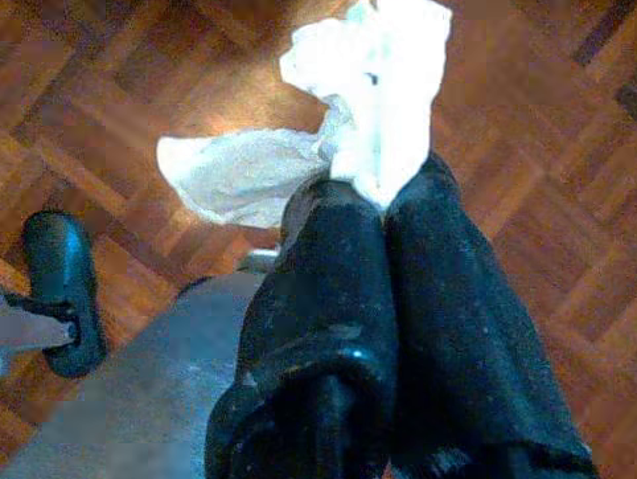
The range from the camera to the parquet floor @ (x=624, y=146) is 65.5 cm.
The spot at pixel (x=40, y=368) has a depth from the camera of 65.6 cm.
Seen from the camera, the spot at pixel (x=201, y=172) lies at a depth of 10.3 cm.
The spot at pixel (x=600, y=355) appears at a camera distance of 69.1 cm.
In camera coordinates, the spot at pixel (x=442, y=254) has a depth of 6.0 cm.
